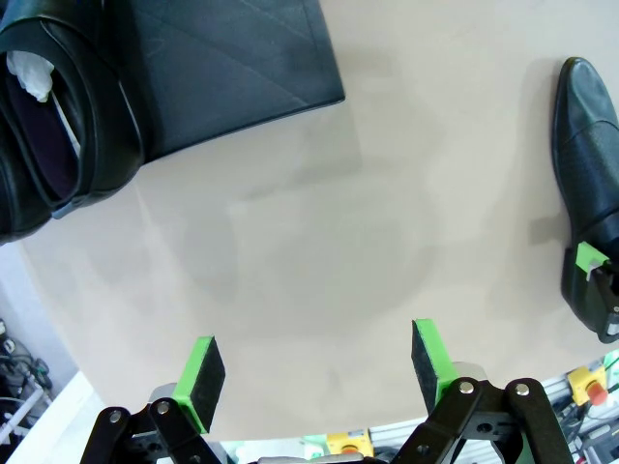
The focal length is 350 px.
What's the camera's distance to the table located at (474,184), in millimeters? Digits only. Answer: 302
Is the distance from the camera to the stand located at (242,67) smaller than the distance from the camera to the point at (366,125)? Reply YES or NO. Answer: YES.
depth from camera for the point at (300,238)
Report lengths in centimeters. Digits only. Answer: 33.4
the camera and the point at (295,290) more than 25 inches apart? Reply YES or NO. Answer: NO.
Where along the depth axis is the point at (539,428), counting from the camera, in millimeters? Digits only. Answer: 68
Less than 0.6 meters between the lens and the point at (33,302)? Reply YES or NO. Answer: NO.
